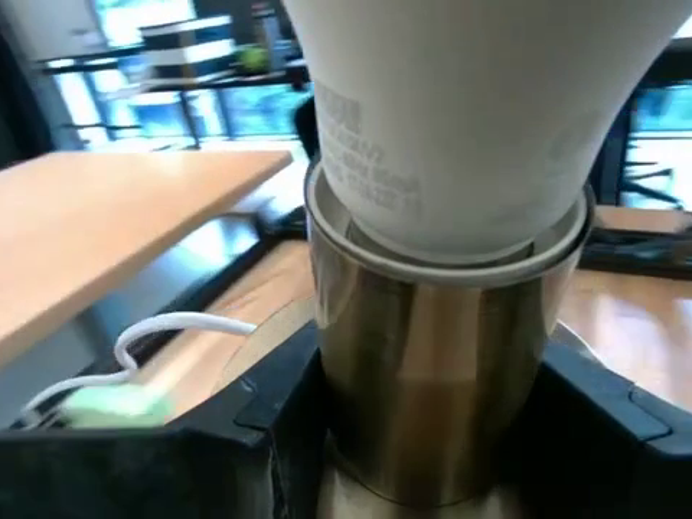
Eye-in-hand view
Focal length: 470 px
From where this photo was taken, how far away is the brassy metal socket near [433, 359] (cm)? About 6.5 cm from the camera.
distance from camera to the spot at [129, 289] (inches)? 25.1 in, roughly.
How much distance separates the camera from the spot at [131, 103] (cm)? That's 290.1 cm.
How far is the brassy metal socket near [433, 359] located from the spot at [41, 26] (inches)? Straight line: 140.4 in.
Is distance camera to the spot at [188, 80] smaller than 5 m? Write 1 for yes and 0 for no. 1
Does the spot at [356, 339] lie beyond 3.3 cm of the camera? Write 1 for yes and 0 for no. 1
